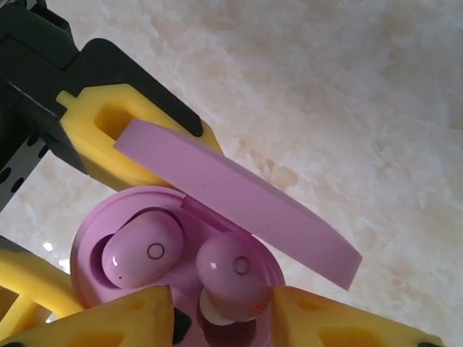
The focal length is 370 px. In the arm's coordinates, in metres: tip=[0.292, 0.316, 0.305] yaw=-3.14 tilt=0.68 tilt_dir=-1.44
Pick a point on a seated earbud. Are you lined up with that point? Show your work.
Seated earbud: at (138, 256)
Where the gripper would land if it went straight down: (222, 304)
Offset right in the image ≈ -0.019 m
Offset up in the image ≈ 0.012 m
Image right, in the arm's axes = (cos(yaw), sin(yaw)) = (cos(-3.14), sin(-3.14)) = (-1.000, -0.002)
Image up, in the arm's axes = (-sin(yaw), cos(yaw)) = (0.002, -1.000)
Move = offset right · image right + offset up · image up = -0.019 · (-1.000, -0.002) + 0.012 · (0.002, -1.000) = (0.019, -0.012) m
Goal = tip + move = (0.292, 0.316) + (0.019, -0.012) = (0.311, 0.304) m
Distance to move = √(0.019² + (-0.012)²) = 0.022 m
Lined up (within 0.02 m)? 0.022 ≥ 0.02, so no
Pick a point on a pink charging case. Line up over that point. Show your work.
Pink charging case: at (92, 237)
Where the gripper would land if it went straight down: (222, 304)
Offset right in the image ≈ -0.032 m
Offset up in the image ≈ 0.017 m
Image right, in the arm's axes = (cos(yaw), sin(yaw)) = (cos(-3.14), sin(-3.14)) = (-1.000, -0.002)
Image up, in the arm's axes = (-sin(yaw), cos(yaw)) = (0.002, -1.000)
Move = offset right · image right + offset up · image up = -0.032 · (-1.000, -0.002) + 0.017 · (0.002, -1.000) = (0.032, -0.017) m
Goal = tip + move = (0.292, 0.316) + (0.032, -0.017) = (0.324, 0.299) m
Distance to move = √(0.032² + (-0.017)²) = 0.036 m
Lined up before moving (within 0.02 m)? 0.036 ≥ 0.02, so no
